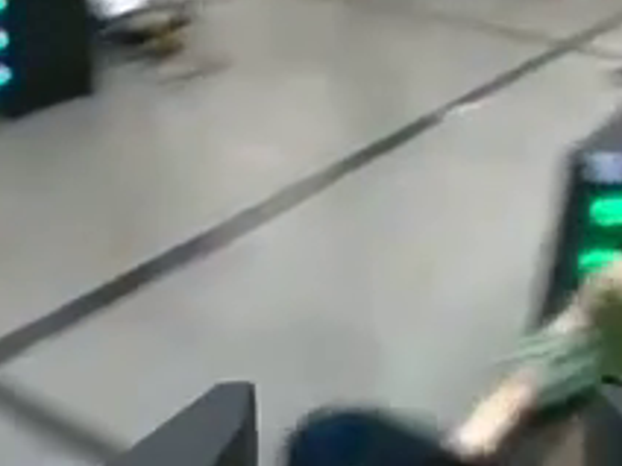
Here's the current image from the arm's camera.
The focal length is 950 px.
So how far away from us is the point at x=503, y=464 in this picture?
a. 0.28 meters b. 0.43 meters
b
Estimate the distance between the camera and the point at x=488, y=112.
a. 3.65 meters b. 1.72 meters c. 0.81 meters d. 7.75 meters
a
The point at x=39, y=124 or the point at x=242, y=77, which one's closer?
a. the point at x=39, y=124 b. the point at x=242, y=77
a
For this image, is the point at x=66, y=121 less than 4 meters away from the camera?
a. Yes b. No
a
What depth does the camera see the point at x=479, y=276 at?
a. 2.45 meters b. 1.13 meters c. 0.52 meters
a
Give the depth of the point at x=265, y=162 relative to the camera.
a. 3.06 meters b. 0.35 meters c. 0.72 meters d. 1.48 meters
a
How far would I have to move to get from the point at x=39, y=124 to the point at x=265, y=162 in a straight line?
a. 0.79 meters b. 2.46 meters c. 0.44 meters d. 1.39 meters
a
